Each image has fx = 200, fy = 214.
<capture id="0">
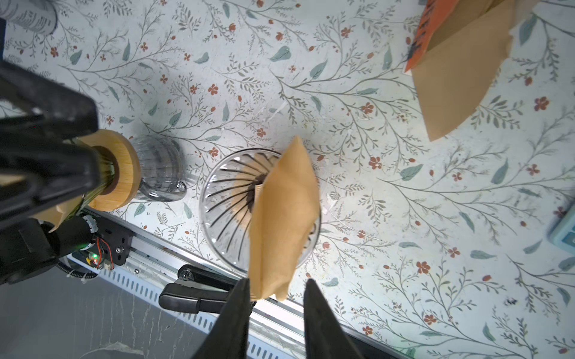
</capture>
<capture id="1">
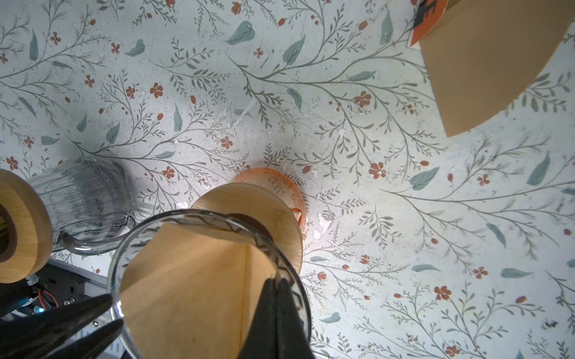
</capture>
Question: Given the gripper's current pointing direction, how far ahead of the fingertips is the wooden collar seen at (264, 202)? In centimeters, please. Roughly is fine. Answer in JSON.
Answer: {"result_cm": 6}

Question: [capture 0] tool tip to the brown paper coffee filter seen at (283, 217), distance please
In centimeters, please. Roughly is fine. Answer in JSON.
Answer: {"result_cm": 5}

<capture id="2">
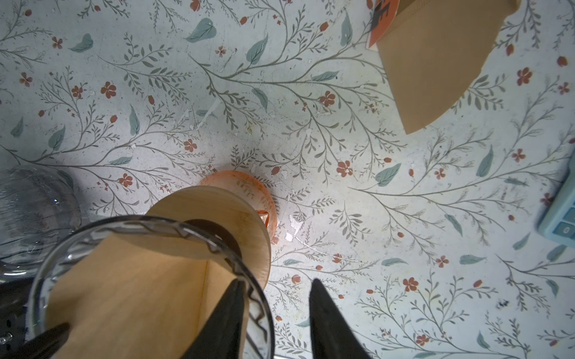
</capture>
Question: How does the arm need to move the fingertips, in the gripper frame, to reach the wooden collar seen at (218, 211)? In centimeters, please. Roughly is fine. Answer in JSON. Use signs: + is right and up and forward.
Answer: {"right_cm": -4, "up_cm": 0, "forward_cm": 5}

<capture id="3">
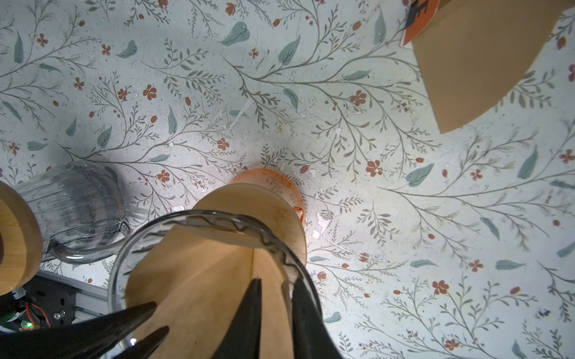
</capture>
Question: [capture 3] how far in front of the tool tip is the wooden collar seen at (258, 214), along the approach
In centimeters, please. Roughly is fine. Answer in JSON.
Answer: {"result_cm": 6}

